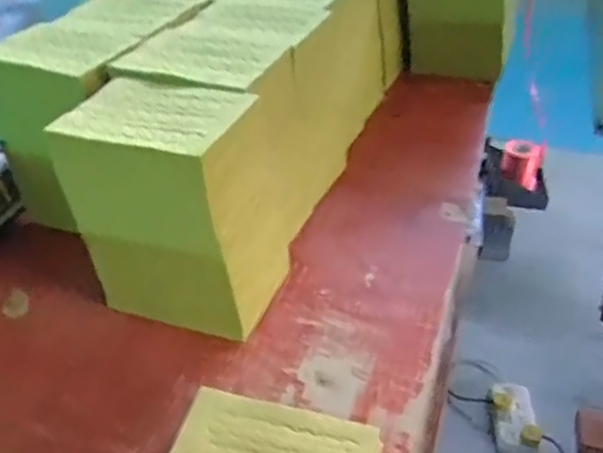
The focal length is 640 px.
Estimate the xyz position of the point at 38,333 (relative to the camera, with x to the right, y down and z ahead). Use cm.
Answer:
(-26.4, 10.8, 64.1)

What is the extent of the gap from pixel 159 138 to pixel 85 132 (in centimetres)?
6.6

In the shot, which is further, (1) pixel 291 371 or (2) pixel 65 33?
(2) pixel 65 33

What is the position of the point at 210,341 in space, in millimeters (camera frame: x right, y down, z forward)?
(-89, 113, 629)

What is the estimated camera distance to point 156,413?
56.4cm

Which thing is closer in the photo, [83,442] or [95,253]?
[83,442]

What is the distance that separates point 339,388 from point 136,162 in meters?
0.27

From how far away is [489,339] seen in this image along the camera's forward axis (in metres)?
1.74

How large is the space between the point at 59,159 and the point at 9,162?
0.24 metres

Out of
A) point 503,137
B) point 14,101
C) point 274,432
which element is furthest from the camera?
point 503,137

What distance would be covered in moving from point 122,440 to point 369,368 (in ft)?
0.75

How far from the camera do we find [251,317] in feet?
2.05

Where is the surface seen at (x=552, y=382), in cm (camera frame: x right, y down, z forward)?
(66.9, 41.5, 169.8)

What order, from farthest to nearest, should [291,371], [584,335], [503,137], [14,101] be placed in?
[503,137]
[584,335]
[14,101]
[291,371]

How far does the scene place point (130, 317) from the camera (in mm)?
653

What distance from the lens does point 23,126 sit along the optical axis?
71.4cm

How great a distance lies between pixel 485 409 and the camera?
1.61 meters

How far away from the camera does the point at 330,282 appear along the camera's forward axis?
0.70 metres

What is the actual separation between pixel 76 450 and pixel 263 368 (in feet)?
0.58

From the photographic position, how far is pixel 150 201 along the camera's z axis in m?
0.56

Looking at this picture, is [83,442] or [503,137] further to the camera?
[503,137]

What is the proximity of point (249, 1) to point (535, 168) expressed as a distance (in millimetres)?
1553

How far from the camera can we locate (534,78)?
1.66 meters
